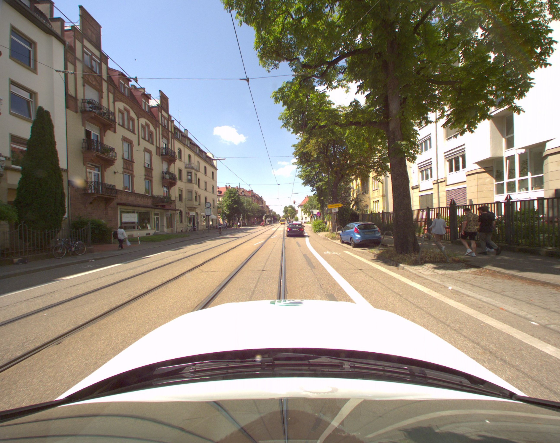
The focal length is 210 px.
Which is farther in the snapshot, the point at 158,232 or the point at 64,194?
the point at 158,232

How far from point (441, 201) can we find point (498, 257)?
14.8 m

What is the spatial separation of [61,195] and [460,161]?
31.6 m

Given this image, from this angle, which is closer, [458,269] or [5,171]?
[458,269]

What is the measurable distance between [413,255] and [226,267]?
21.6 ft

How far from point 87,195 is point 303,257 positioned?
66.4 ft

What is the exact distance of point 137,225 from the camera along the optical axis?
2437 centimetres

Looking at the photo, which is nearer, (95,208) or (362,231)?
(362,231)

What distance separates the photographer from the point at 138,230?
29.9 m

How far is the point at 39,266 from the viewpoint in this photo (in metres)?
8.27

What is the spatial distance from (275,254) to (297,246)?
3432 millimetres

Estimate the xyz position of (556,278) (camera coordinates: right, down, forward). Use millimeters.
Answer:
(6171, 1309, 4739)

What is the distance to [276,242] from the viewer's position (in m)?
15.7

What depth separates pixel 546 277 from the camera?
485 cm

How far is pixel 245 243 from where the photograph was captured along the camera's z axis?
1549 centimetres

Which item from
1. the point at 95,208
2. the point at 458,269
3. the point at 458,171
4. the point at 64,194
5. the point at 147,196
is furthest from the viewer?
the point at 147,196

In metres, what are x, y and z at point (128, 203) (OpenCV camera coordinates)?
(-17.17, -1.77, 23.12)

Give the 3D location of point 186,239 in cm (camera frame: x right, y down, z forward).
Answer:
(-1006, 196, 2165)

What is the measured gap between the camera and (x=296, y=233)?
20.0m

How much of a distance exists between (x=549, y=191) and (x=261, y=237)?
19.7 meters

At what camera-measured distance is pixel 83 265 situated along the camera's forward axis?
28.2 feet

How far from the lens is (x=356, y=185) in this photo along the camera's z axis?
124 feet

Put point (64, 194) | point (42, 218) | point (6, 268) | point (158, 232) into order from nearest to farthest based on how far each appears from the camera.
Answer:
point (6, 268), point (42, 218), point (64, 194), point (158, 232)
